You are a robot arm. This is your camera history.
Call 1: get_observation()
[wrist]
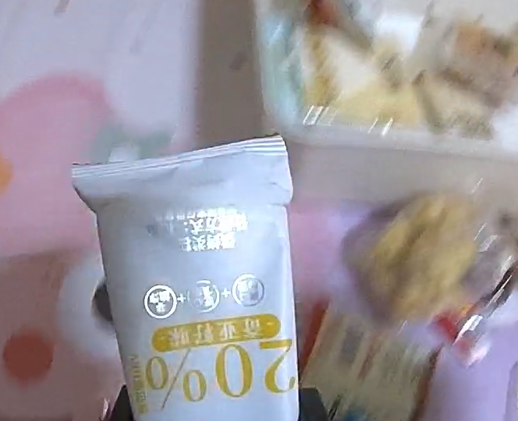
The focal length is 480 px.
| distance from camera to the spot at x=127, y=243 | 10 cm. |
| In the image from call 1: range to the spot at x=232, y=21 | 43 cm. |
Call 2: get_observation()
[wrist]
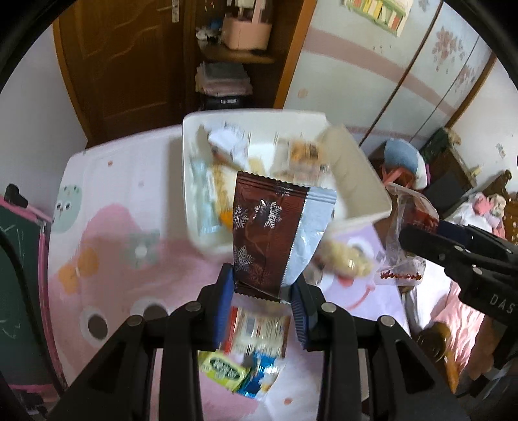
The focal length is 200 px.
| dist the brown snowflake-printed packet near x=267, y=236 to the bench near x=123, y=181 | 35 cm. |
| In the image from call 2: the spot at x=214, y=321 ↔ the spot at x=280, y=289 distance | 5 cm. |
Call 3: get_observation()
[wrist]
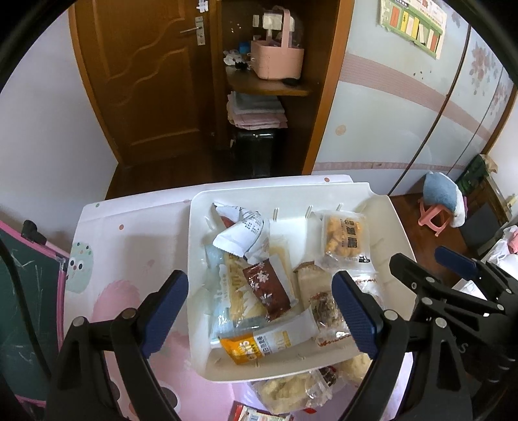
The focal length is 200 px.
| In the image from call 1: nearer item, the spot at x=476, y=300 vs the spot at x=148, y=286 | The spot at x=148, y=286. |
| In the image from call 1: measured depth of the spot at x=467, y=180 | 30 cm. |
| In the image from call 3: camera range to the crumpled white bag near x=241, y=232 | 24 cm. |
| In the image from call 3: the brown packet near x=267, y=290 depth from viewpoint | 24 cm. |
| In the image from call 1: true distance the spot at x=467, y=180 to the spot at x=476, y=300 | 8 cm. |
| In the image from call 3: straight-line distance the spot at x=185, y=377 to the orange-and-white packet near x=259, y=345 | 13 cm. |
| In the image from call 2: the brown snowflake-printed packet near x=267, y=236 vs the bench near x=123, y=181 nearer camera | The brown snowflake-printed packet. |
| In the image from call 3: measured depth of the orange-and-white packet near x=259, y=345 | 21 cm. |
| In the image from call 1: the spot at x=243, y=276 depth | 10 cm. |
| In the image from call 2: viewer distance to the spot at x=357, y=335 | 6 cm. |
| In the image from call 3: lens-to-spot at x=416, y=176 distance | 111 cm. |
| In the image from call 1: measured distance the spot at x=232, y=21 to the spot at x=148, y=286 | 39 cm. |
